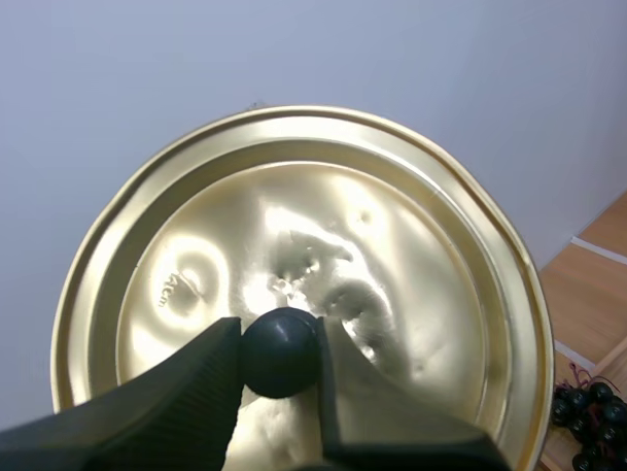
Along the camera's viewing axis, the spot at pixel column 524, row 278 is 0.128 m out.
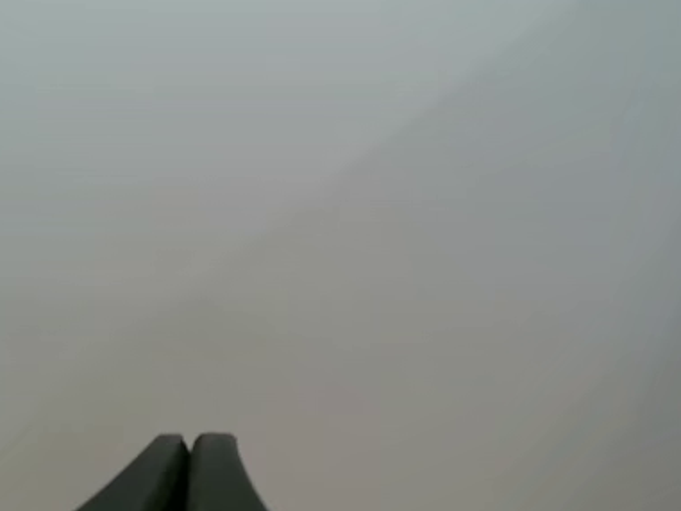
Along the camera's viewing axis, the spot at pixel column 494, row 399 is 0.541 m out.
